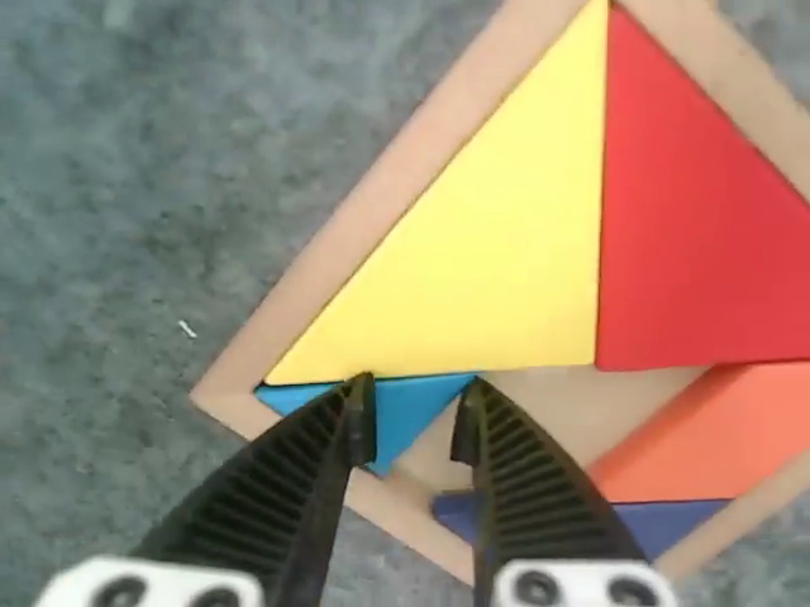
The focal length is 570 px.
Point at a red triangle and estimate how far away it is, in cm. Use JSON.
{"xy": [704, 283], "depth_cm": 11.8}
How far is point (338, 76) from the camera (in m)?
0.106
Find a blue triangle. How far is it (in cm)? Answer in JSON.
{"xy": [409, 401], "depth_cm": 12.9}
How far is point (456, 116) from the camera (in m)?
0.107
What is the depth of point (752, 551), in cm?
15.4
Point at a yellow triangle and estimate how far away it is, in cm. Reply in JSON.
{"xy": [482, 281], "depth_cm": 11.9}
